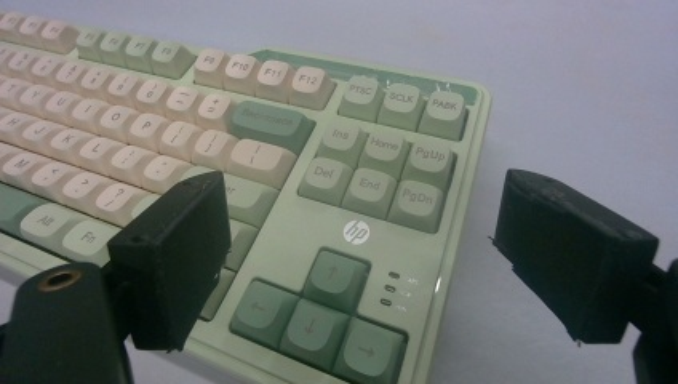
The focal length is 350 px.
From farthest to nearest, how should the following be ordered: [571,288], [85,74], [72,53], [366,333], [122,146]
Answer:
[72,53] → [85,74] → [122,146] → [366,333] → [571,288]

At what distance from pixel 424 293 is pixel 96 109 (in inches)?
6.84

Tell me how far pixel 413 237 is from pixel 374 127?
0.053 meters

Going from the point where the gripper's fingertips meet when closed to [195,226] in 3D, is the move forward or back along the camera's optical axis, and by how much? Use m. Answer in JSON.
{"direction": "back", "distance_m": 0.034}

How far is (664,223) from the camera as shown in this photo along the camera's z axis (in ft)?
0.492

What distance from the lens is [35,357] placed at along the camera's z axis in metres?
0.048

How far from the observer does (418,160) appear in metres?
0.137

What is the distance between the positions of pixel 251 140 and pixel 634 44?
0.785 feet

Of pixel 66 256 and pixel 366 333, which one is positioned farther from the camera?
pixel 66 256

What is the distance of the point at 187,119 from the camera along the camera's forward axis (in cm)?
16.4

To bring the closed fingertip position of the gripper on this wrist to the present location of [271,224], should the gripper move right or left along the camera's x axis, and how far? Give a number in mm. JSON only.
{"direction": "left", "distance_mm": 35}

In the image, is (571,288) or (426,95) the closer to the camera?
(571,288)

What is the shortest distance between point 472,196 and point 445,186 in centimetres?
3.8

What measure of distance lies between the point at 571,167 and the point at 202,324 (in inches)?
7.03

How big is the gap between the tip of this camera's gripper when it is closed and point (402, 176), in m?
0.035

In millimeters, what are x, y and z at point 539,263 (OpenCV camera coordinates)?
(46, 16, 79)

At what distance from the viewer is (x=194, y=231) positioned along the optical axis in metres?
0.078

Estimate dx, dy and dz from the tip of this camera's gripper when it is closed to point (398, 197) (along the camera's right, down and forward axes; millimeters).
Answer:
(14, -4, 19)

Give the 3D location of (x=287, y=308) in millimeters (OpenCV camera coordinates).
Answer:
(-17, 38, 115)

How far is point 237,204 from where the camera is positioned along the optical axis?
13.5 centimetres

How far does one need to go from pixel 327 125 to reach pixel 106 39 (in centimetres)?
14.4

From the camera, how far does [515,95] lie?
0.199 m

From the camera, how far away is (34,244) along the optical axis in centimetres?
13.8

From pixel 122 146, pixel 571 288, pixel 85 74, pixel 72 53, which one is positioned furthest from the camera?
pixel 72 53

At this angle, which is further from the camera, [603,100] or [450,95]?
[603,100]

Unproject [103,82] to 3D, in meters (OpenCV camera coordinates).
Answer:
(-0.121, -0.057, 0.178)

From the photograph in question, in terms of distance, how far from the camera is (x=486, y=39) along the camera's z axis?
23.0 centimetres
